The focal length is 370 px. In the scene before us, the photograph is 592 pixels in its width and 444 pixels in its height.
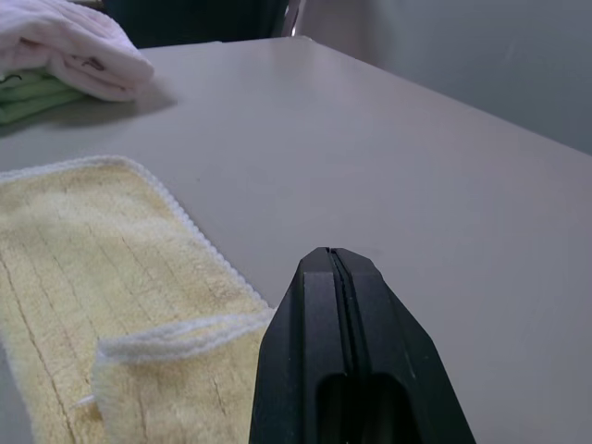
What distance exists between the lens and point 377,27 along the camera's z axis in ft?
2.67

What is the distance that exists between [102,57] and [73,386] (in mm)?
311

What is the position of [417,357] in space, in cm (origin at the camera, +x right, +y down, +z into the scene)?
(2.1, 2.3, 6.1)

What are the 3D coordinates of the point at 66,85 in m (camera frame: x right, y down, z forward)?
(-0.222, -0.135, 0.355)

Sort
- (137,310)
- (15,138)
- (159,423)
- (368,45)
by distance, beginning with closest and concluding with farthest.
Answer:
1. (159,423)
2. (137,310)
3. (15,138)
4. (368,45)

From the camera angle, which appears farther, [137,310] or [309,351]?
[137,310]

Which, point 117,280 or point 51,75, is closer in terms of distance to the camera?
point 117,280

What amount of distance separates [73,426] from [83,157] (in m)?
0.23

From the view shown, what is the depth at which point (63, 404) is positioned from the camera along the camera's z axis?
13.6 centimetres

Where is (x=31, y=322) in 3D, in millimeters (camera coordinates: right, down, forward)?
(-119, 46, 165)

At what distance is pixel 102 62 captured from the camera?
347mm

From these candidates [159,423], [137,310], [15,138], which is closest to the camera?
[159,423]

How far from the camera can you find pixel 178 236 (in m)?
0.23

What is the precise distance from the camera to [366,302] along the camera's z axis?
68mm

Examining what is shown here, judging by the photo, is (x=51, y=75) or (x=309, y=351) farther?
(x=51, y=75)

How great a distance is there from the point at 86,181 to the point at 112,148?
0.228 ft

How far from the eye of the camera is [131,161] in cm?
28.4

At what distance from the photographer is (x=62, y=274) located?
19.0cm

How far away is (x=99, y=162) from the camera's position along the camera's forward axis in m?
0.27

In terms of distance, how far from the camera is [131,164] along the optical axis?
282 mm

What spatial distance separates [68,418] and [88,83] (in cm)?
32.5

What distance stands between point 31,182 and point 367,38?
0.78 metres

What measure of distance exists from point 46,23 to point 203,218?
0.23m
